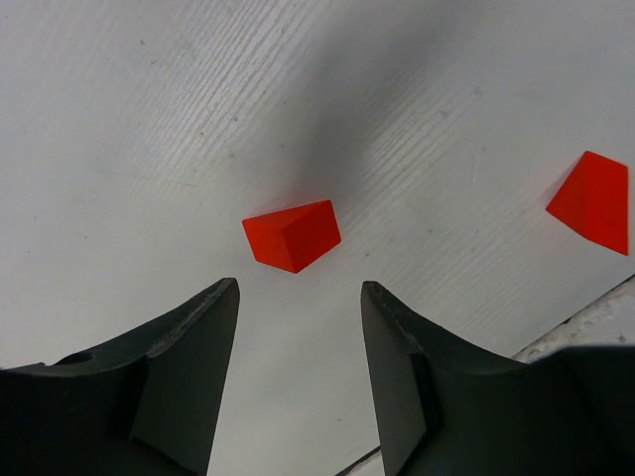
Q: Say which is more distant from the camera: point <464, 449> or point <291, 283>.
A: Between point <464, 449> and point <291, 283>, the more distant from the lens is point <291, 283>.
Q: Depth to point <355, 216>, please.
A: From the lens, point <355, 216> is about 20.1 cm away.
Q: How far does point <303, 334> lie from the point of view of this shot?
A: The range from the camera to point <303, 334> is 23.6 cm.
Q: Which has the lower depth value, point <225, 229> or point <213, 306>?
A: Comparing point <225, 229> and point <213, 306>, the smaller distance from the camera belongs to point <213, 306>.
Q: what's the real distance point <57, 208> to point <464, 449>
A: Going straight from point <57, 208> to point <464, 449> covers 21.6 cm.
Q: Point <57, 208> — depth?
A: The camera is separated from point <57, 208> by 19.9 cm.
